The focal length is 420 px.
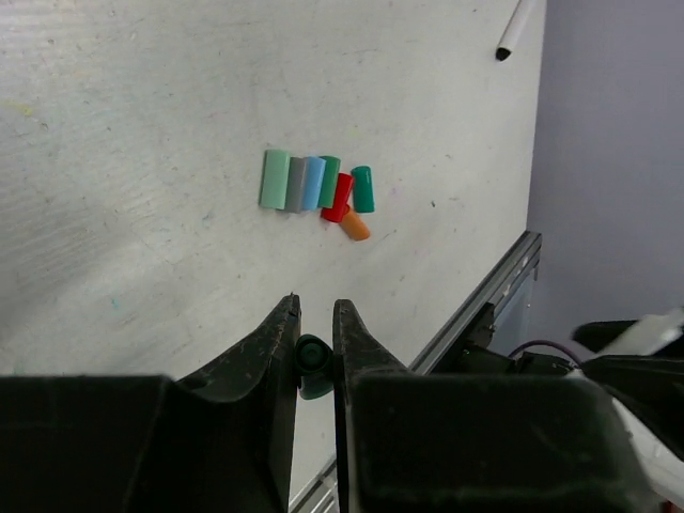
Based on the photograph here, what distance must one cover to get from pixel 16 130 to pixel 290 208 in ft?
0.407

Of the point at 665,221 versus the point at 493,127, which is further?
the point at 665,221

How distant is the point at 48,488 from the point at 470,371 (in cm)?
51.1

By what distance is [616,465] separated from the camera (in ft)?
0.099

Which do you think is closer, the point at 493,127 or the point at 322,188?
the point at 322,188

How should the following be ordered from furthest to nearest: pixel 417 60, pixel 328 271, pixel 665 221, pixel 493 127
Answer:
1. pixel 665 221
2. pixel 493 127
3. pixel 417 60
4. pixel 328 271

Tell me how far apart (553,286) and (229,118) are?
0.677 metres

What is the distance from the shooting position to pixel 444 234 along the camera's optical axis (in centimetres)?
41.1

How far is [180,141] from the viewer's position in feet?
0.597

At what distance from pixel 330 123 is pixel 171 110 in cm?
10.3

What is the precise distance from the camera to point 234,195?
0.211m

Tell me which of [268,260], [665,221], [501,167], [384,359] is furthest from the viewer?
[665,221]

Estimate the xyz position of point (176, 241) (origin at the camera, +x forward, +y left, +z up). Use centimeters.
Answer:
(19.2, 7.2, 0.9)

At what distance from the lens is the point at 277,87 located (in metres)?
0.215

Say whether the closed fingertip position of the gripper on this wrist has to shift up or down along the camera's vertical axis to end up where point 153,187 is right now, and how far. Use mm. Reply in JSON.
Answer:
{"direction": "up", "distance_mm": 48}

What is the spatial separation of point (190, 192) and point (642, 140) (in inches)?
22.70

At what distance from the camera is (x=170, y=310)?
0.198 metres

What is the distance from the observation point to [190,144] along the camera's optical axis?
186mm

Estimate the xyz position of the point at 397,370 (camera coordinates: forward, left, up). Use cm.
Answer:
(8.1, -1.2, -2.1)

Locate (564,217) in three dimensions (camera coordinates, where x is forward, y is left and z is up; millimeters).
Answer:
(639, -354, 66)

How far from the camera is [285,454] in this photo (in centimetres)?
10.1

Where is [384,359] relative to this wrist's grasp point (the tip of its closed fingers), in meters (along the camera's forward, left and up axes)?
(-0.060, -0.016, -0.004)

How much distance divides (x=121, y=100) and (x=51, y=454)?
0.529 ft

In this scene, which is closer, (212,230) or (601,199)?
(212,230)

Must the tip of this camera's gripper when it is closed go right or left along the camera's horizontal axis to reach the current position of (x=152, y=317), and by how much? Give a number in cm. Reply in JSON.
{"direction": "left", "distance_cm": 7.8}

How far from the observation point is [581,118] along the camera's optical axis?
552 mm

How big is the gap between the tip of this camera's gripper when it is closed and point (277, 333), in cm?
4.4
